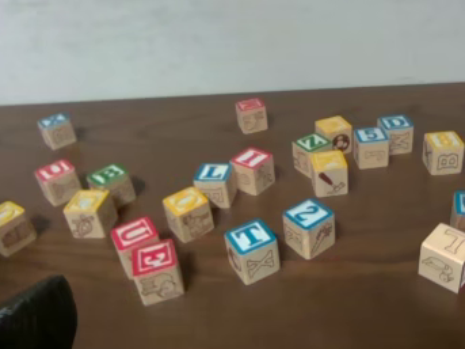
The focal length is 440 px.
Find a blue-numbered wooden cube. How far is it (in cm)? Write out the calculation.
Pixel: (250, 239)
Endpoints: (242, 226), (264, 277)
Size in pixels = sqrt((264 - 242)^2 + (277 - 226)^2) = 56 px
Real size: about 4.1 cm
Depth = focal length * real size / size in pixels = 440 * 4.1 / 56 = 32.2 cm
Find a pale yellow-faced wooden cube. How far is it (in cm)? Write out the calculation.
Pixel: (90, 209)
Endpoints: (90, 190), (90, 238)
Size in pixels = 238 - 190 = 48 px
Real size: about 4.1 cm
Depth = focal length * real size / size in pixels = 440 * 4.1 / 48 = 37.6 cm
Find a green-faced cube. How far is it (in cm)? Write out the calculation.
Pixel: (311, 144)
Endpoints: (295, 168), (320, 134)
Size in pixels = sqrt((320 - 295)^2 + (168 - 134)^2) = 42 px
Real size: about 4.2 cm
Depth = focal length * real size / size in pixels = 440 * 4.2 / 42 = 44.0 cm
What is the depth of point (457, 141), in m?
0.414
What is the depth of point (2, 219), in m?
0.363
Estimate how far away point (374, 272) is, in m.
0.324
